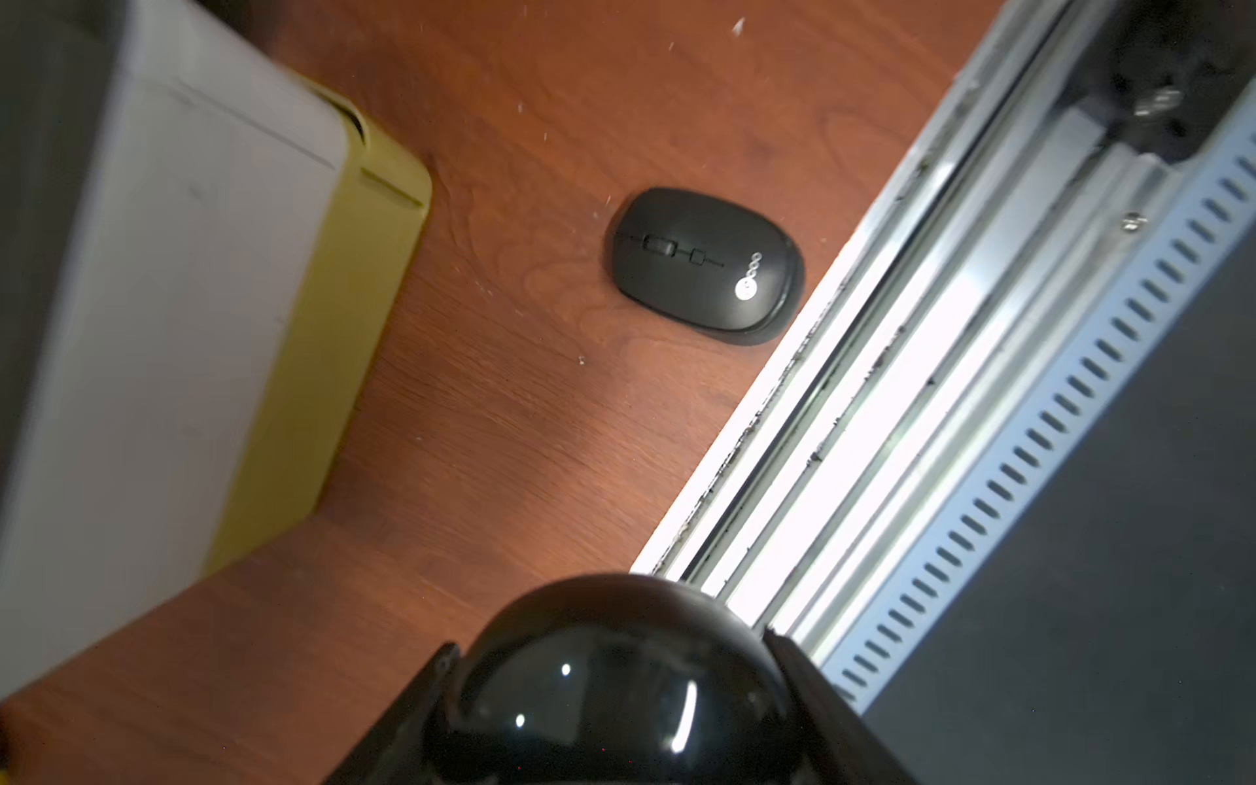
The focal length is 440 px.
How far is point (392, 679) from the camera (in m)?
0.28
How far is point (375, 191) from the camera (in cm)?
18.8
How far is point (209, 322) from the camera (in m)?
0.14
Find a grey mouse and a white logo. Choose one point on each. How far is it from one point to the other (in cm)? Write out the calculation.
Grey mouse: pixel (704, 260), depth ≈ 21.4 cm
White logo: pixel (748, 287), depth ≈ 21.2 cm
Offset in the image plane ≈ 2.4 cm
Depth offset = 21.4 − 21.2 = 0.2 cm
Straight-line distance = √(offset in the image plane² + depth offset²) = √(2.4² + 0.2²) = 2.4 cm
